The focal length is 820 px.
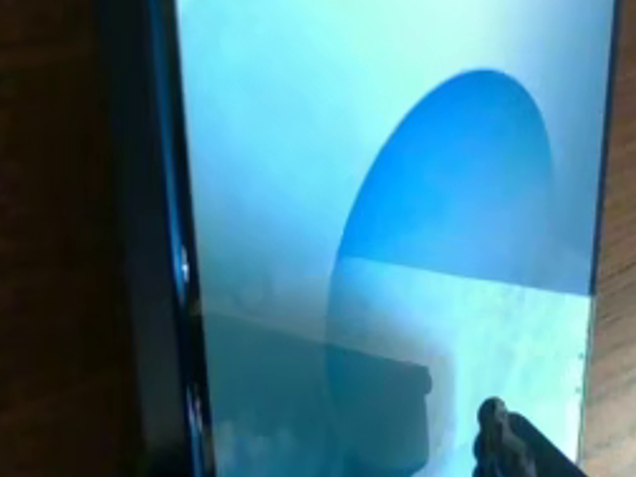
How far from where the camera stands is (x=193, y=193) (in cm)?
6.7

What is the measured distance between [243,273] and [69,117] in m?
0.024

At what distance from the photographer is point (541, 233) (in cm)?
10.2

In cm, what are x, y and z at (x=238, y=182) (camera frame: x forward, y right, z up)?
(6.9, -0.7, 0.5)

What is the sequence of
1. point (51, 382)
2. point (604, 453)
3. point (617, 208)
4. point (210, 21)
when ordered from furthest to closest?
point (604, 453)
point (617, 208)
point (51, 382)
point (210, 21)

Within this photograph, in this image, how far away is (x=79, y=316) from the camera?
88mm

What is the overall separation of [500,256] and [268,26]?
1.75 inches

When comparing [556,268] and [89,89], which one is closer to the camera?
[89,89]

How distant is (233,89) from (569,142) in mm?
50

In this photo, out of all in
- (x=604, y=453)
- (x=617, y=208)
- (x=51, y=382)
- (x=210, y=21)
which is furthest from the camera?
(x=604, y=453)

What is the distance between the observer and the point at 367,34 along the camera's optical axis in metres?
0.074

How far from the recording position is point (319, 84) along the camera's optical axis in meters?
0.072

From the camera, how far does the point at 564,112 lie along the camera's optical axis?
9.7cm

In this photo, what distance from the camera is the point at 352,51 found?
0.073m

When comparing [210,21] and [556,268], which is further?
[556,268]

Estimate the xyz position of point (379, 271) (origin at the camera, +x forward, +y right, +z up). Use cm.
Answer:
(8.4, 0.6, -0.3)

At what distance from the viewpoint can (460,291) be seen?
3.70 inches

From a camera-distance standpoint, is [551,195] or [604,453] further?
[604,453]

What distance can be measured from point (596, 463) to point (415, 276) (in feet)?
0.282

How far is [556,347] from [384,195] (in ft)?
0.148

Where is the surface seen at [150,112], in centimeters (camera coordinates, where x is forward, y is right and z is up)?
(6.5, -1.3, 1.0)

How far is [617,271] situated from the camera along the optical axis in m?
0.138
